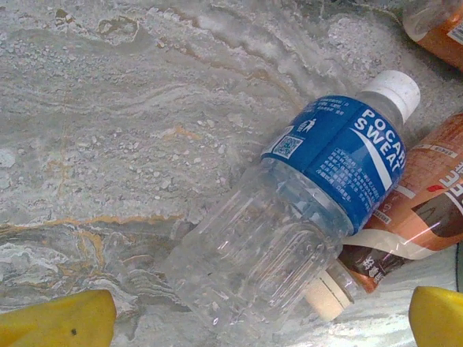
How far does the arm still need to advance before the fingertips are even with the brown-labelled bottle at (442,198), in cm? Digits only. 7
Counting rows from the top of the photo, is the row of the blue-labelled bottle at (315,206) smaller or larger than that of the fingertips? smaller
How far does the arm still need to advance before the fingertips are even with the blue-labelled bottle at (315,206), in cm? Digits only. 5
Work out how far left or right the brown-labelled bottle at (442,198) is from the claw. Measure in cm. right 9
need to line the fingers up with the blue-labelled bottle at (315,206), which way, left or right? right
